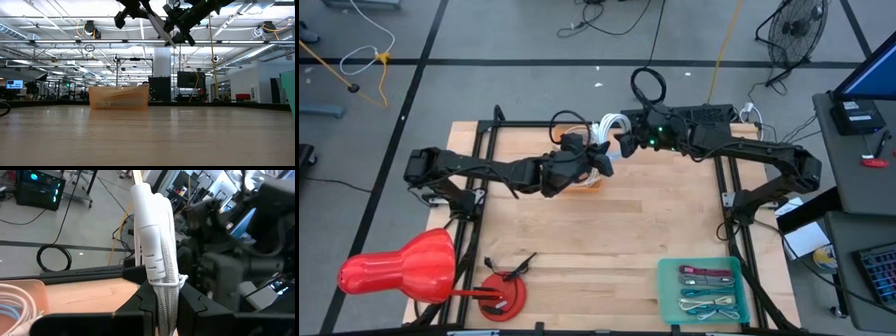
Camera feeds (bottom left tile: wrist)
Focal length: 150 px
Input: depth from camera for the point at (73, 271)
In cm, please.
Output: Somewhere near 44.4 centimeters.
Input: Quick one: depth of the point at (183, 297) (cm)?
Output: Its depth is about 7.2 centimeters.
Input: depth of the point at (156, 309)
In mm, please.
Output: 71 millimeters.
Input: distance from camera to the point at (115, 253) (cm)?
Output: 217.2 centimeters, roughly.
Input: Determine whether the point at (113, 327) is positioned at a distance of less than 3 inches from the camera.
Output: yes
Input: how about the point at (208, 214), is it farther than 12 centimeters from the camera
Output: yes
